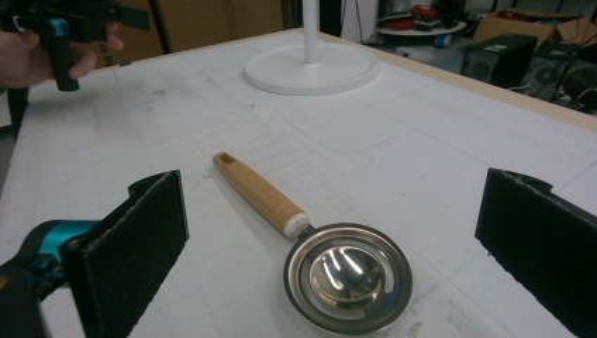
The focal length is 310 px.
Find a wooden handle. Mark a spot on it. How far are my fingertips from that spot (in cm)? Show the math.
Where the fingertips would meet: pixel (322, 186), depth ≈ 11.2 cm
Wooden handle: pixel (276, 207), depth ≈ 21.1 cm
Ahead = object depth − fingertip depth = 21.1 − 11.2 = 9.9 cm
Right of the fingertips ≈ -2.4 cm
Down from the fingertips ≈ 2.0 cm
Distance = √(ahead² + right² + down²) = √(9.9² + (-2.4)² + 2.0²) = 10.4 cm
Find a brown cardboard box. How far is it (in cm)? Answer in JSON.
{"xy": [200, 23], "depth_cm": 177.9}
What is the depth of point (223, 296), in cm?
17.9
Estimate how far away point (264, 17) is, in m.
1.97
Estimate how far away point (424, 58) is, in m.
2.46
